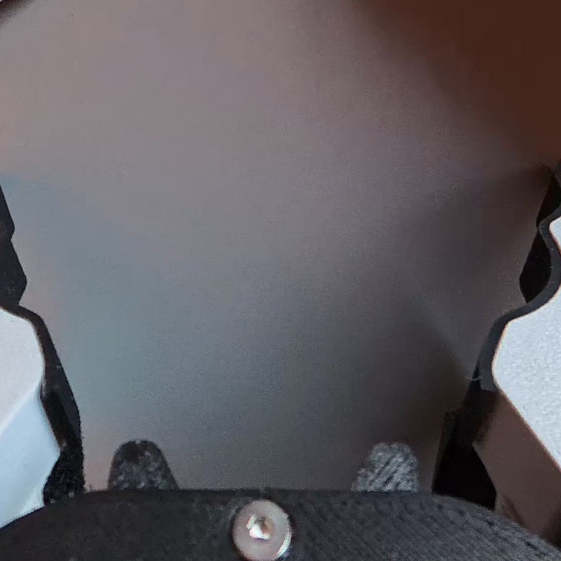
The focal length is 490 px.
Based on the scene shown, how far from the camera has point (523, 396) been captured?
0.071 meters

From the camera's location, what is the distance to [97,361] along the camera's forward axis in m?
0.139

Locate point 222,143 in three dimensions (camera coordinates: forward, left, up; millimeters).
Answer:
(138, 17, 41)

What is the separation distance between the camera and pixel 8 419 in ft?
0.225

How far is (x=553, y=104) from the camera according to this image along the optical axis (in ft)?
0.450

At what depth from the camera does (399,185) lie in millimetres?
138

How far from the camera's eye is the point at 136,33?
137 mm

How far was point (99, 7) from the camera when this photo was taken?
137 mm

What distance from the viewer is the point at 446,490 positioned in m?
0.138

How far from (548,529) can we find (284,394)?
78 millimetres

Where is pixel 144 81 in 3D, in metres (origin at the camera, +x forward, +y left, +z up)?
(0.138, 0.041, 0.060)

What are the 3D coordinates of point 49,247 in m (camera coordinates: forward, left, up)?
(0.138, 0.065, 0.011)

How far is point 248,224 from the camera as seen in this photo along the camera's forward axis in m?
0.138
